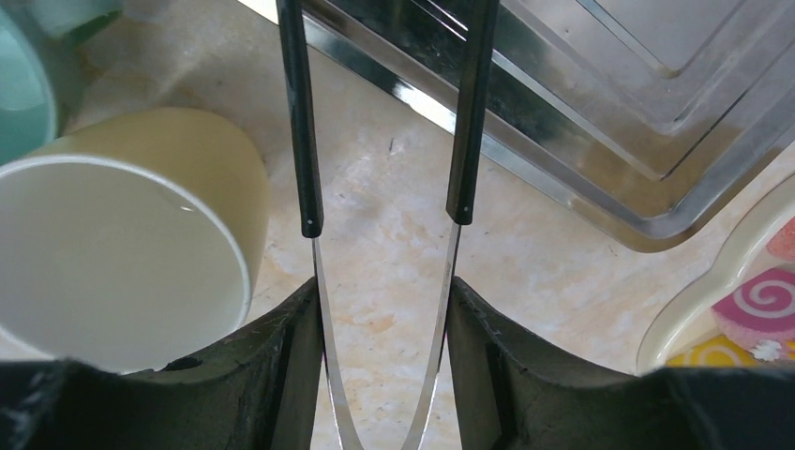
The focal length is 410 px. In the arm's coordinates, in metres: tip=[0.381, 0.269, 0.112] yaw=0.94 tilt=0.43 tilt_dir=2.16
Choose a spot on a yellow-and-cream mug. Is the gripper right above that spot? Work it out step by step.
Yellow-and-cream mug: at (122, 244)
Where the gripper would land: (364, 192)
Offset right in the picture ≈ -0.106 m
Offset up in the picture ≈ 0.002 m
Picture right, in the arm's axes = (cos(yaw), sin(yaw)) = (cos(0.94), sin(0.94)) = (0.590, 0.808)
Picture up, in the arm's axes = (-sin(yaw), cos(yaw)) = (-0.808, 0.590)
Move = offset right * picture right + offset up * picture up = -0.106 * (0.590, 0.808) + 0.002 * (-0.808, 0.590) = (-0.064, -0.084) m
Goal = tip + move = (0.381, 0.269) + (-0.064, -0.084) = (0.317, 0.185) m
Distance to move = sqrt((-0.064)^2 + (-0.084)^2) = 0.106 m
Lined up (within 0.02 m)? 0.106 >= 0.02, so no
